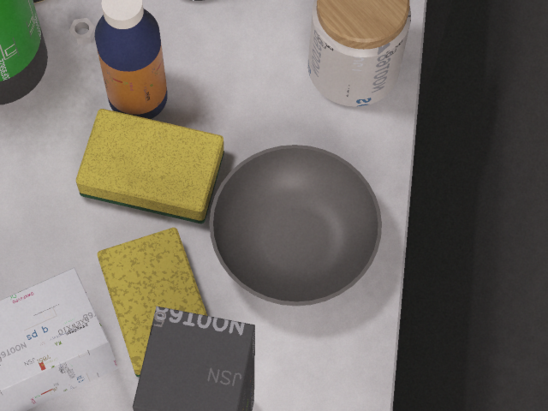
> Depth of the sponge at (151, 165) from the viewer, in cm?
From where the picture was taken, the sponge at (151, 165) is about 106.8 centimeters away.
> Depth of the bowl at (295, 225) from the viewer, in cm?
From where the picture was taken, the bowl at (295, 225) is about 107.8 centimeters away.
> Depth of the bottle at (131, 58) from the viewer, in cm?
From where the picture was taken, the bottle at (131, 58) is about 101.5 centimeters away.
